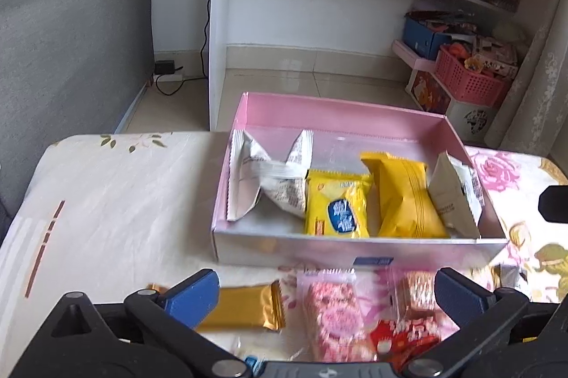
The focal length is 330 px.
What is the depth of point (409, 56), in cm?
105.3
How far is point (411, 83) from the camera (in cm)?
119.6
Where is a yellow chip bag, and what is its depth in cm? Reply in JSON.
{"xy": [335, 195], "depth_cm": 29.1}
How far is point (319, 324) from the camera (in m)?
0.21
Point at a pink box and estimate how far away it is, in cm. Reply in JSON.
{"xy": [268, 237], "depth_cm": 23.2}
